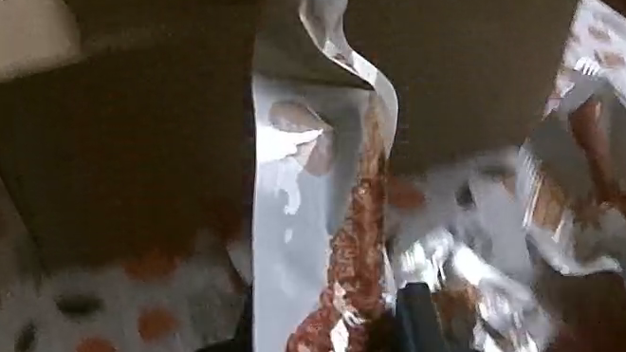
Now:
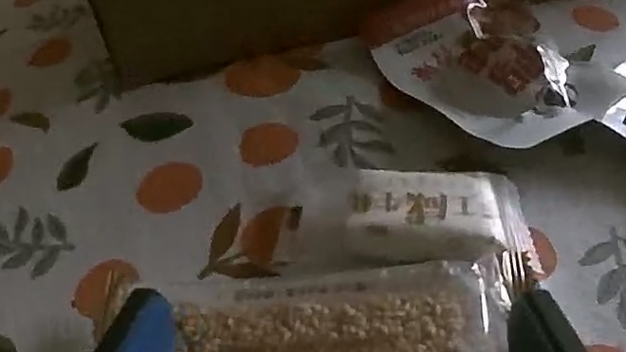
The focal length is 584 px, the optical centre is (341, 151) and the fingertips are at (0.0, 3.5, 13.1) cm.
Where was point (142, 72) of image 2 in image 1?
[64, 261]
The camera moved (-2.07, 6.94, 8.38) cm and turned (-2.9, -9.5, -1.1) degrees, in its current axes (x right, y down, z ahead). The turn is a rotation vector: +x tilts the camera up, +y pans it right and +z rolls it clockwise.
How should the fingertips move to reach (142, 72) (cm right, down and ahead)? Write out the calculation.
Match in image 1: (64, 261)
Lens distortion: too large to triangulate
Depth by eye ≈ 20.9 cm
Right of the camera ≈ -7.5 cm
Down from the camera ≈ -3.0 cm
From the fingertips = (right, down, depth) - fingertips = (-7.5, -3.0, 20.9) - (0.0, 3.5, 13.1) = (-7.5, -6.5, 7.8) cm
Is that point where the fingertips would close? no
